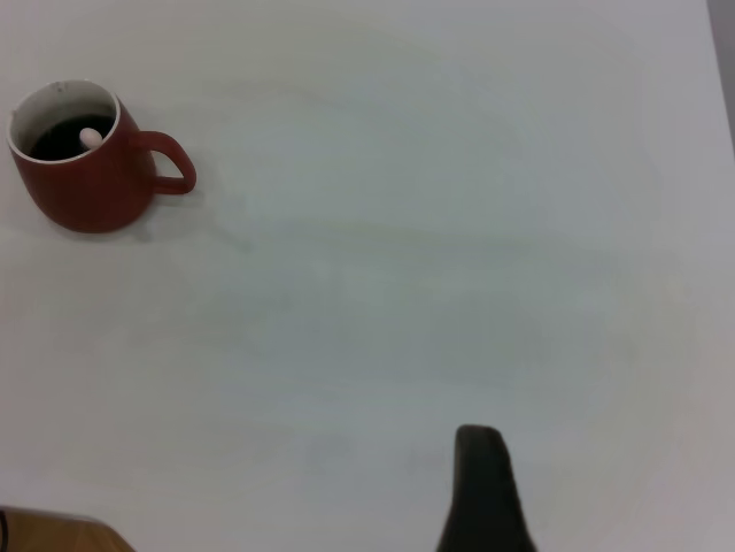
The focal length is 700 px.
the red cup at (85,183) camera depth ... 0.504 meters.
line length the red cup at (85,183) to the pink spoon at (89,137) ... 0.043 meters.
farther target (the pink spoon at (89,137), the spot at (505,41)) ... The spot at (505,41).
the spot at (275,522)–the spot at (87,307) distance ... 0.215 meters.
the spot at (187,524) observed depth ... 0.456 meters.
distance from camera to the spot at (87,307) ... 0.529 meters.
